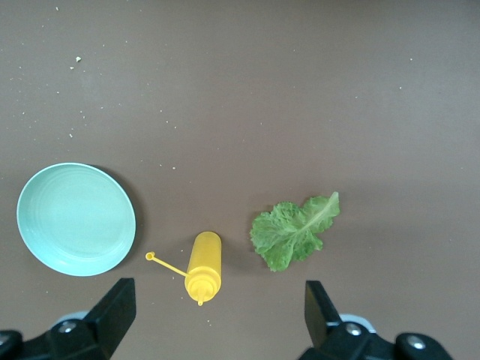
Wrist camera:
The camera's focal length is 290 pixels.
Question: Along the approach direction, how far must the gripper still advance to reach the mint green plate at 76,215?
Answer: 34.0 centimetres

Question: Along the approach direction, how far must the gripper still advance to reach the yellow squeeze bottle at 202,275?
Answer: 19.7 centimetres

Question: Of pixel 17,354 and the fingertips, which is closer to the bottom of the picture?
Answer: pixel 17,354

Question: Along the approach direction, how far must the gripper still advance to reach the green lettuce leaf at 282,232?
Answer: 32.5 centimetres

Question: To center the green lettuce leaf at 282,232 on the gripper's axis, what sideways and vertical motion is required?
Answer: right: 8.3 centimetres, then down: 6.6 centimetres

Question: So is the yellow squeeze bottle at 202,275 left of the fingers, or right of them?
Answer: left

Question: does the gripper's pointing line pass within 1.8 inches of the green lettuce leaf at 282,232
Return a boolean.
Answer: false

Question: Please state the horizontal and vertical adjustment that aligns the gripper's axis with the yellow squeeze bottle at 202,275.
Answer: left: 3.7 centimetres, then down: 8.4 centimetres

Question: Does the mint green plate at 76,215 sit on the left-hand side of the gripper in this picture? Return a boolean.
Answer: true

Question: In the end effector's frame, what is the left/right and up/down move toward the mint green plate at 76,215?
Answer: left: 27.5 centimetres, then down: 3.9 centimetres

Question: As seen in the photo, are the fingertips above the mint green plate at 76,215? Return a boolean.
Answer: false

